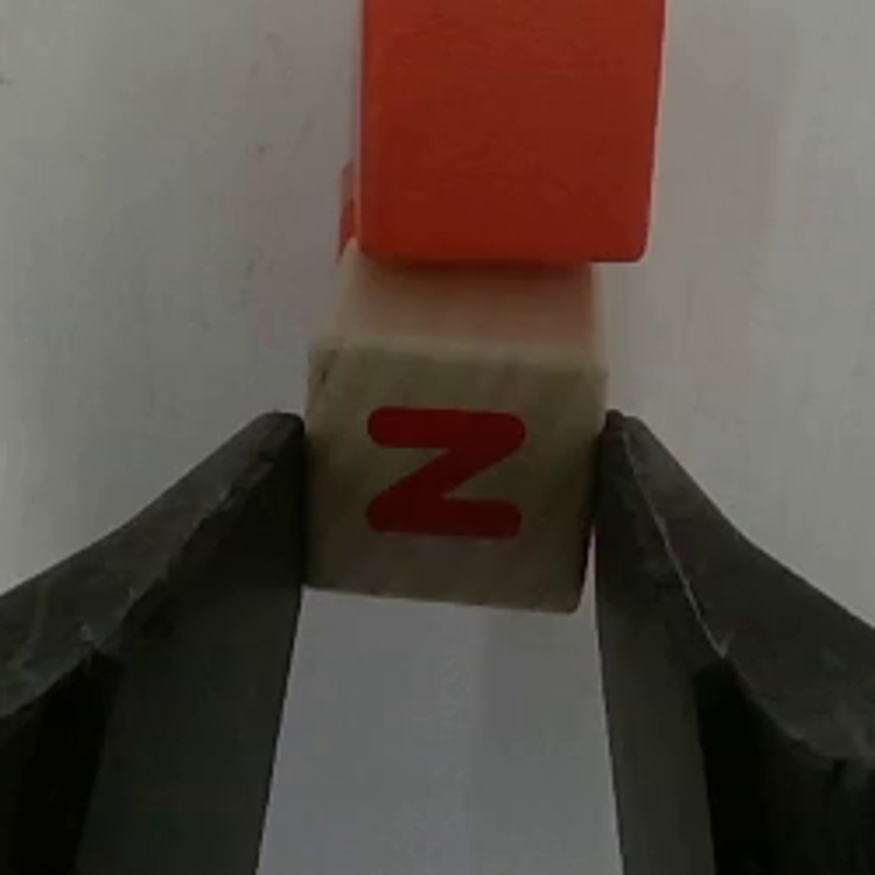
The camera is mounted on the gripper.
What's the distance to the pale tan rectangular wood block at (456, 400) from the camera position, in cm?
13.4 centimetres

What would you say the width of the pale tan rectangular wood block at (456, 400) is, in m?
0.028 metres

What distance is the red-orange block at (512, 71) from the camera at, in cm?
13.4 centimetres

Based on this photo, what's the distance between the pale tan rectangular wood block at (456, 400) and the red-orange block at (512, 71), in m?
0.032 metres

